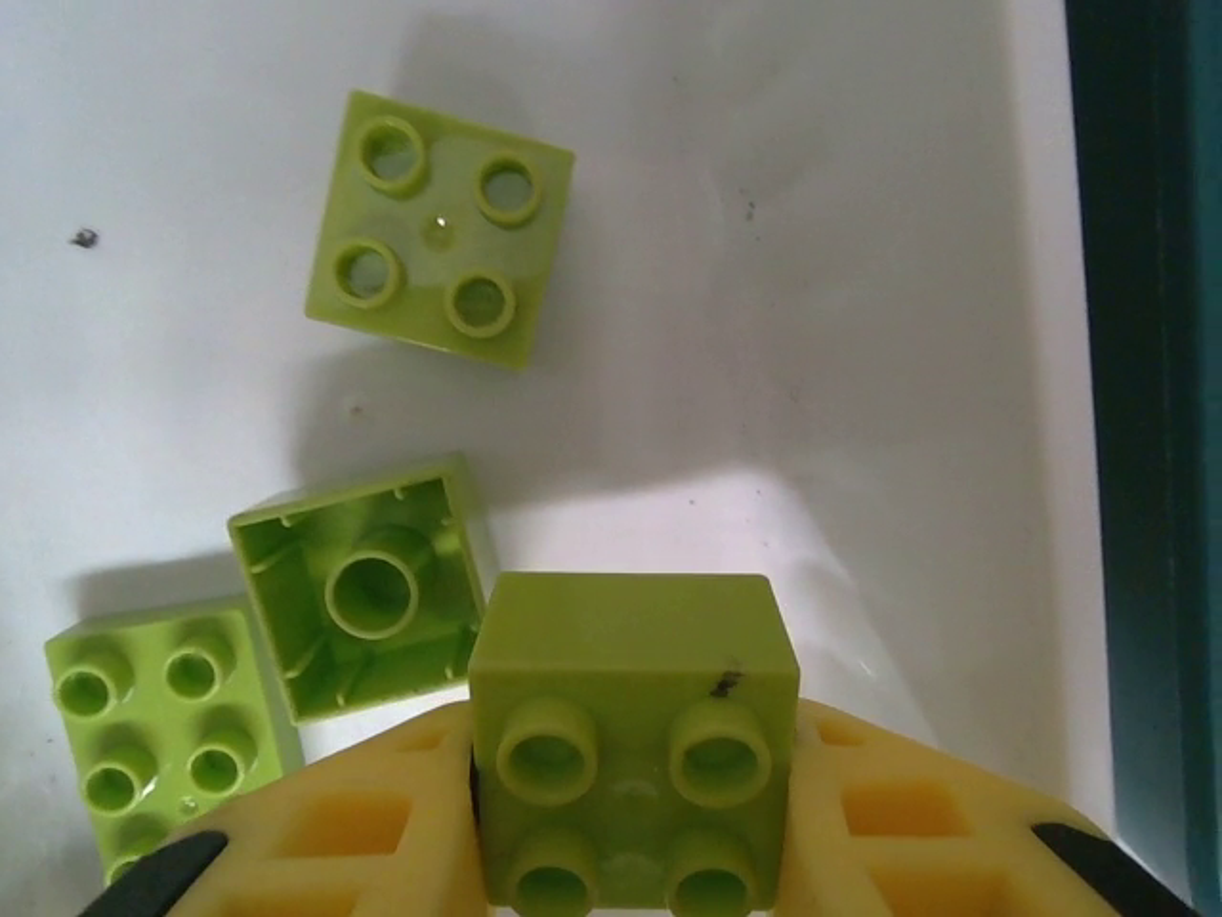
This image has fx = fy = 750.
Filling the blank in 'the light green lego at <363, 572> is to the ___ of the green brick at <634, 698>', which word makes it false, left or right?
right
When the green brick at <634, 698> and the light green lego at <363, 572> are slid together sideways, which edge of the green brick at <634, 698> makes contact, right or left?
left
